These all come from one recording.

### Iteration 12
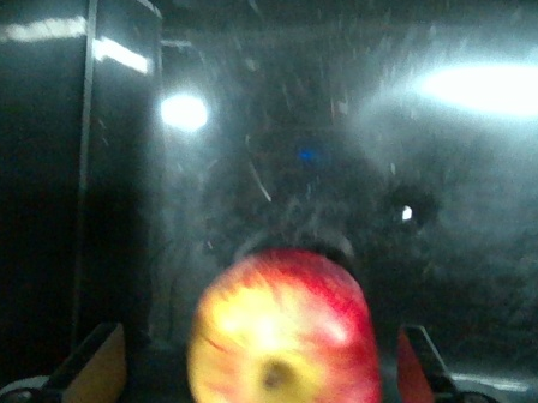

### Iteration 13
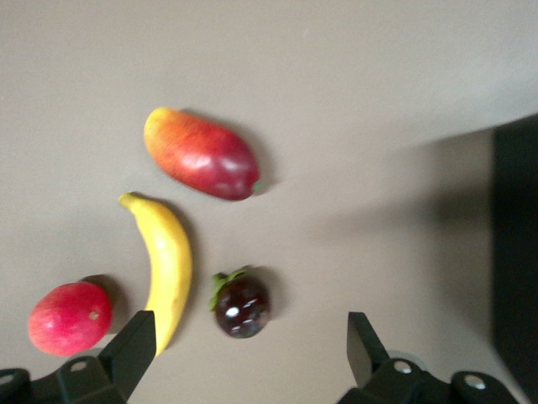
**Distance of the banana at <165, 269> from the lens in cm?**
32.9 centimeters

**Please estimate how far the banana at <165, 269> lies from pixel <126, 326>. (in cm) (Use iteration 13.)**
20.4 centimeters

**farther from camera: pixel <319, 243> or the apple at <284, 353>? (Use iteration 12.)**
Pixel <319, 243>

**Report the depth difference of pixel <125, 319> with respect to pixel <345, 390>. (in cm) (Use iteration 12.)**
8.1 centimeters

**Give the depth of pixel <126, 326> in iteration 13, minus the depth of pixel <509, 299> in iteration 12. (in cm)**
-7.0 centimeters

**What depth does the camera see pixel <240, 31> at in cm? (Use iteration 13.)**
31.2 centimeters

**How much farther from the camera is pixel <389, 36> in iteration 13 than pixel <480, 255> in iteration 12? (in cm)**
8.8 centimeters

